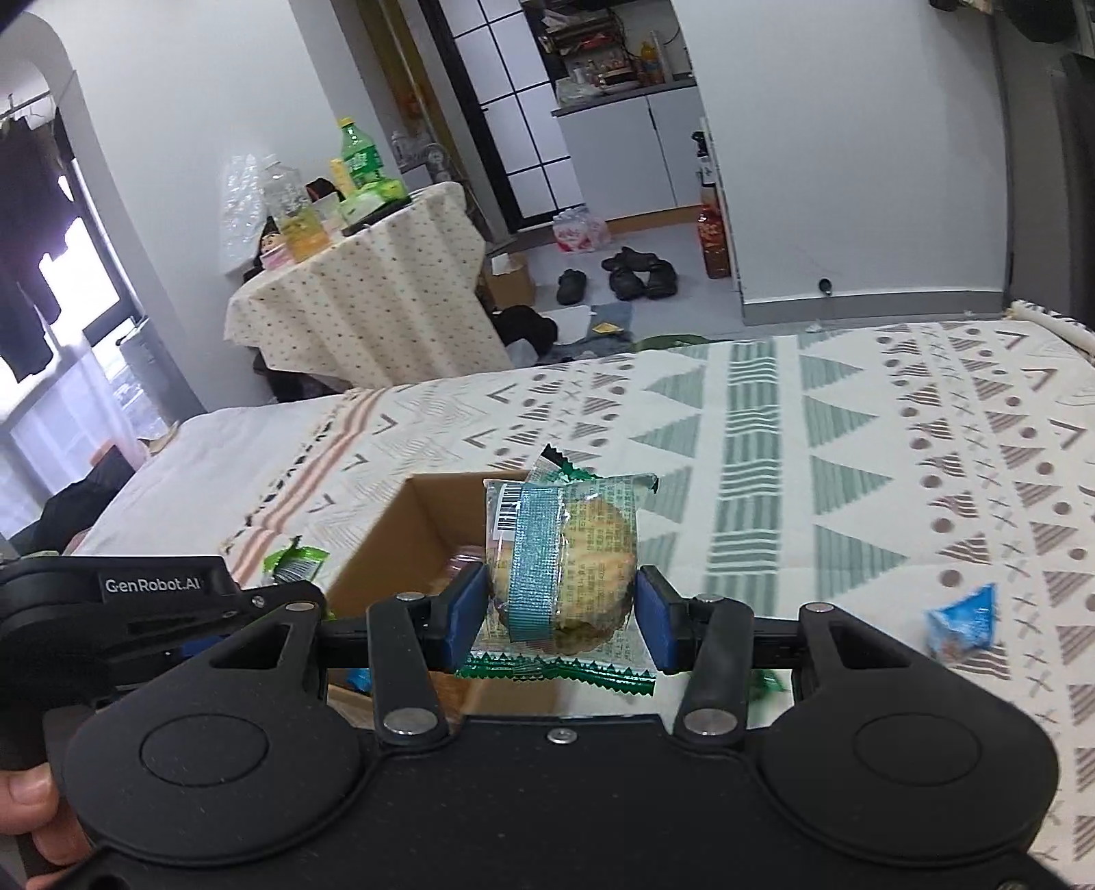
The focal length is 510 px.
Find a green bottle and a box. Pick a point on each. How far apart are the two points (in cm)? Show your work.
Green bottle: pixel (359, 149), depth ≈ 89.7 cm
Box: pixel (514, 289), depth ≈ 207.1 cm
Difference across the image ≈ 23.9 cm
Depth difference = 207.1 - 89.7 = 117.4 cm
Distance = √(difference across the image² + depth difference²) = √(23.9² + 117.4²) = 119.8 cm
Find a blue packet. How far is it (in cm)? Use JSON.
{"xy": [959, 628], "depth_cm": 22.3}
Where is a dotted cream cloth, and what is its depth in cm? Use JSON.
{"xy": [378, 310], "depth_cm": 90.1}
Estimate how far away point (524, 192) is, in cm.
309.7
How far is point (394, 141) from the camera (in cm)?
257.4
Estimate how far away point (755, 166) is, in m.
1.195
